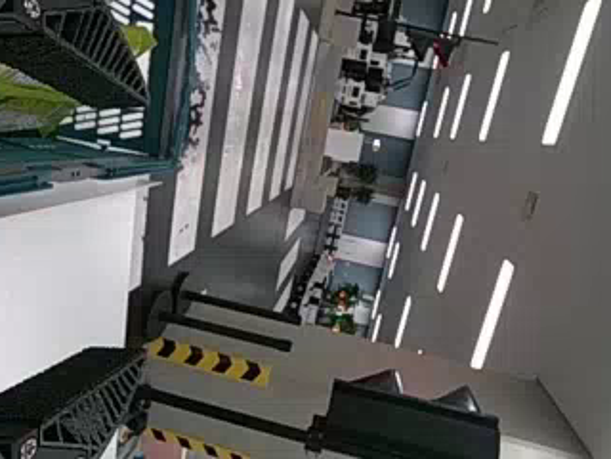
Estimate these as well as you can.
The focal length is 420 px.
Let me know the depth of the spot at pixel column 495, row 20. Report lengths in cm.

698.9 cm

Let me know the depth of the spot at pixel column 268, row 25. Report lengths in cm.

357.4 cm

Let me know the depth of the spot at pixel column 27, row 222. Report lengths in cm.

46.6 cm

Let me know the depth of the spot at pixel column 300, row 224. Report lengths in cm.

865.2 cm

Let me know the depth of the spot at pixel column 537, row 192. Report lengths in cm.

385.3 cm

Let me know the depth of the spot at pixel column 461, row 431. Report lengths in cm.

172.5 cm

